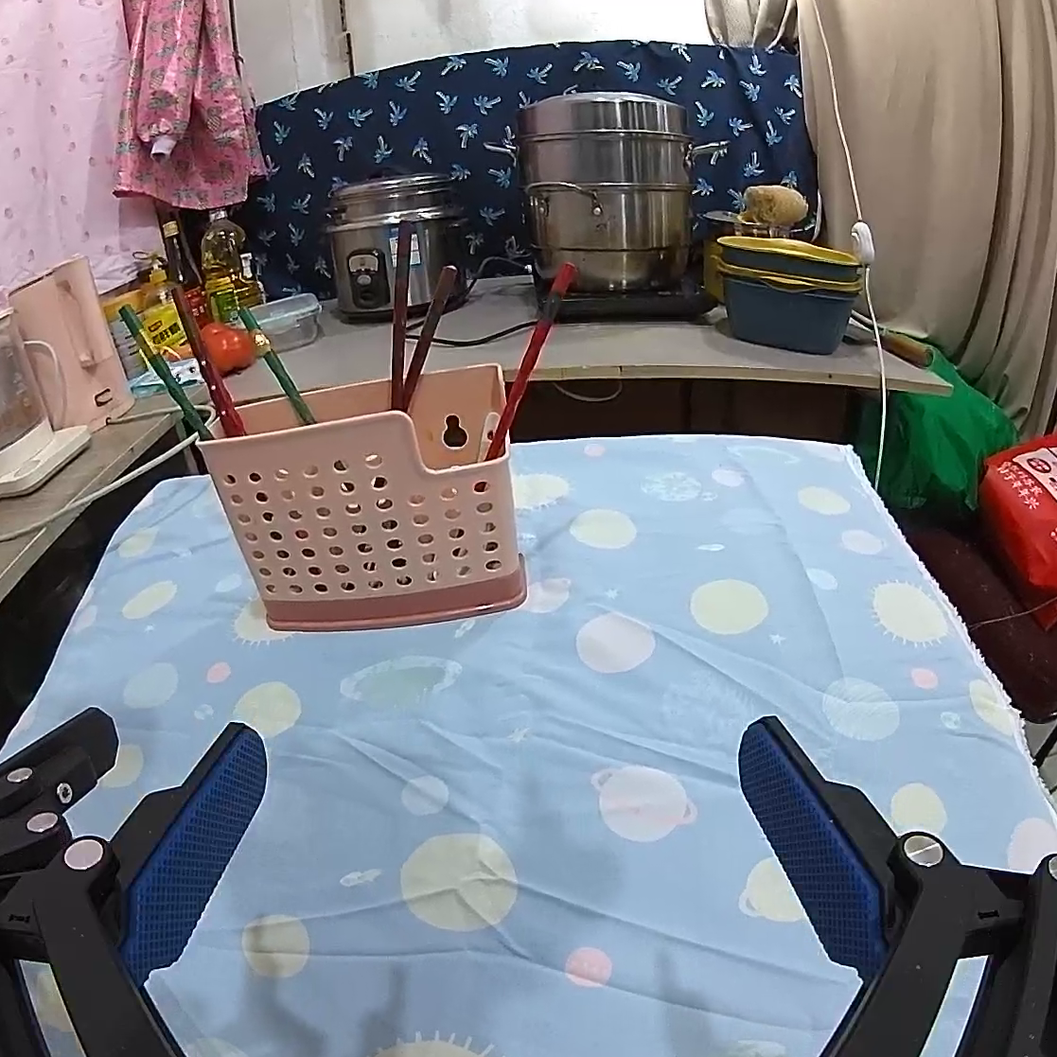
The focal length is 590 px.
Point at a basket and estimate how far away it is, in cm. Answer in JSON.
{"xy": [370, 517], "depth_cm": 33.7}
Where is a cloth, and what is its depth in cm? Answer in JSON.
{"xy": [186, 141], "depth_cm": 85.0}
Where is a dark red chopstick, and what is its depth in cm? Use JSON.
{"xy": [396, 355], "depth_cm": 31.7}
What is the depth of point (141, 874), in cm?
6.3
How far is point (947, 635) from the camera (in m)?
0.311
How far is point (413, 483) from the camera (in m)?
0.327
